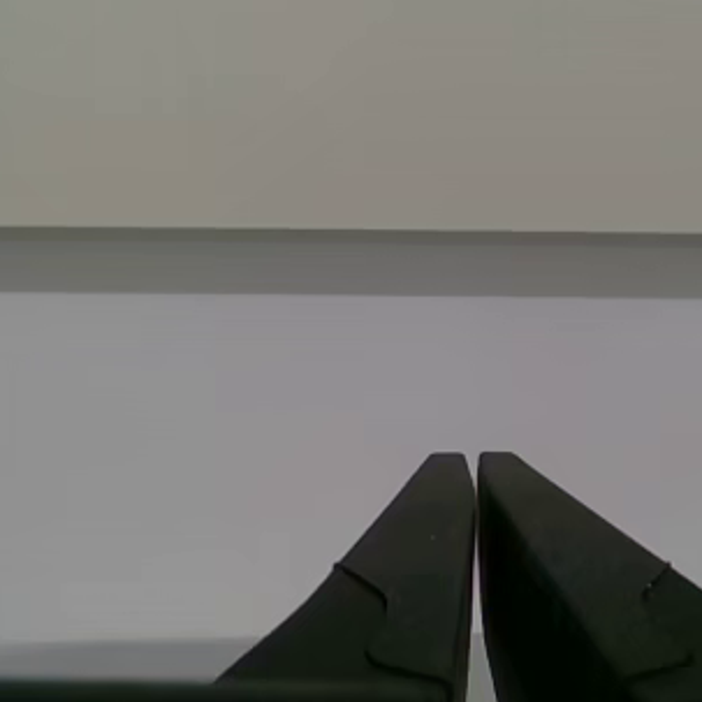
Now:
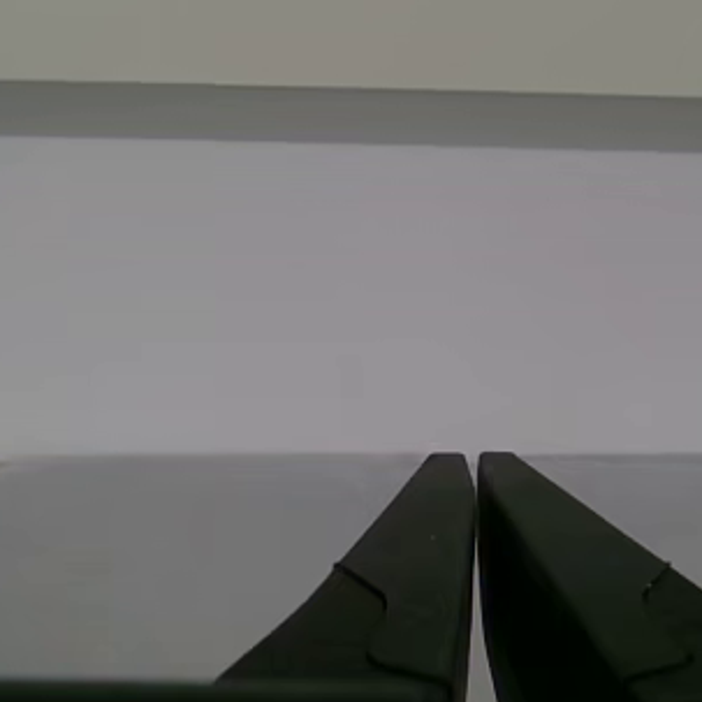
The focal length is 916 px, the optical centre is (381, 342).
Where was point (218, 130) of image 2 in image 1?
[215, 281]
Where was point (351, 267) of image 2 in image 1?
[345, 421]
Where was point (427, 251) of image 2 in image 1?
[422, 403]
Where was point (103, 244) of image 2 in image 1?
[95, 399]
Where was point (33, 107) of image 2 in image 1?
[36, 260]
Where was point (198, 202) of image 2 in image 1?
[192, 354]
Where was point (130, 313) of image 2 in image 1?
[119, 474]
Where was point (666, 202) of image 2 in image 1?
[658, 348]
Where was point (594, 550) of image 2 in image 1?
on the gripper
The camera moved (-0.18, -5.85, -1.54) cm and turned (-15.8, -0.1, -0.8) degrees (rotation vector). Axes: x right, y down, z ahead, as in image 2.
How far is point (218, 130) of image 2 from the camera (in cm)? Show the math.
In image 1: (215, 281)
Lens distortion: small
With the camera's turn undone = (215, 281) rotated by (15.8, 0.1, 0.8) degrees = (210, 13)
Parallax in y = 13 - 130 = -117 px
Pixels from centre = 13 - 342 = -329 px
Depth = (focal length * move down - pixels from centre * move ahead) / parallax = (916 * (-5.85) - (-329) * (-1.54)) / (-117) = (-5358.6 - 506.66) / (-117) = -5865.26 / (-117) = 50.1 cm
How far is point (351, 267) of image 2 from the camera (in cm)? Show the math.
In image 1: (345, 421)
Lens distortion: small
With the camera's turn undone = (345, 421) rotated by (15.8, 0.1, 0.8) degrees = (347, 166)
Parallax in y = 166 - 267 = -101 px
Pixels from centre = 166 - 342 = -176 px
Depth = (focal length * move down - pixels from centre * move ahead) / parallax = (916 * (-5.85) - (-176) * (-1.54)) / (-101) = (-5358.6 - 271.04) / (-101) = -5629.64 / (-101) = 55.7 cm
